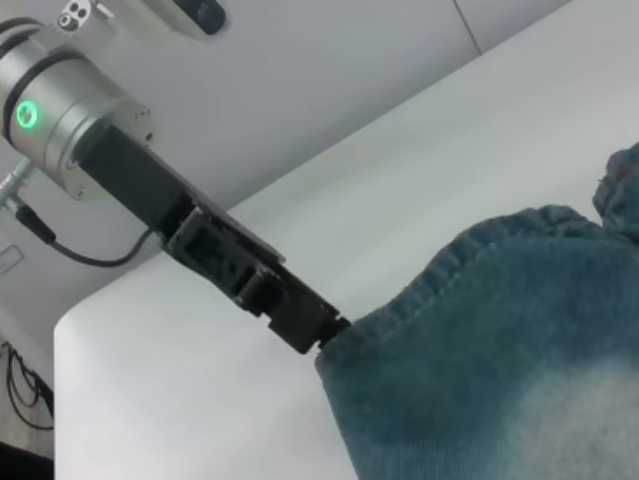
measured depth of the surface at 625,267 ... 16.9 inches.
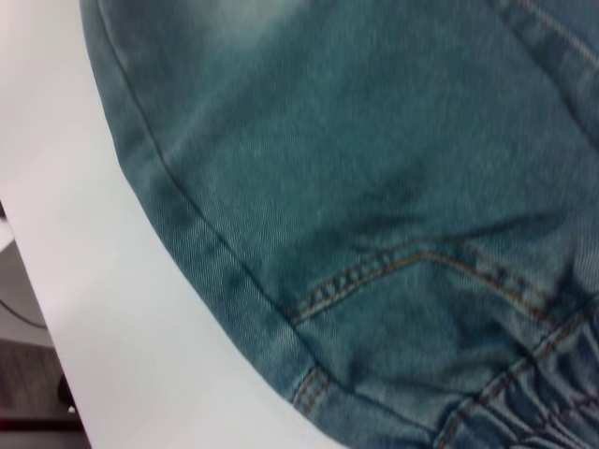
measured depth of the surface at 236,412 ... 9.9 inches.
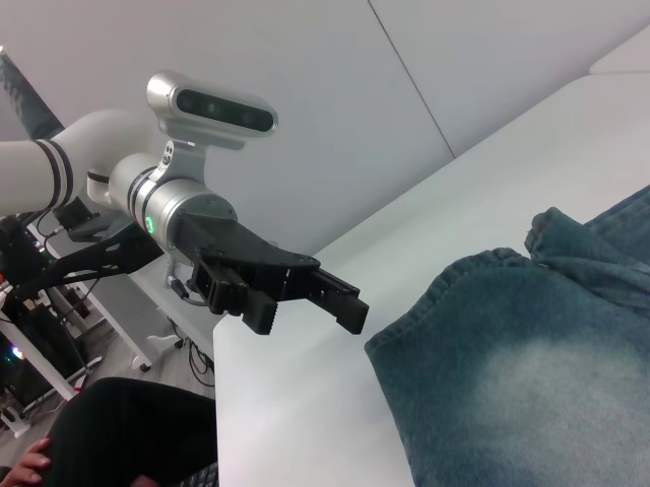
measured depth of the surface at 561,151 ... 25.4 inches.
